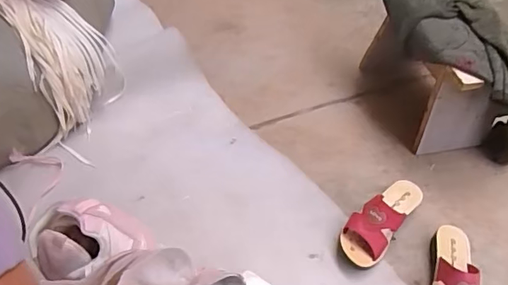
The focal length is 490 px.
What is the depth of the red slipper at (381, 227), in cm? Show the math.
Opposite edges: (409, 180), (351, 262)
Physical size across the view ≈ 19.3 cm
Apparent size = √((409 - 351)² + (262 - 180)²) = 100 px
Depth = focal length × physical size / apparent size = 490 × 19.3 / 100 = 94.6 cm
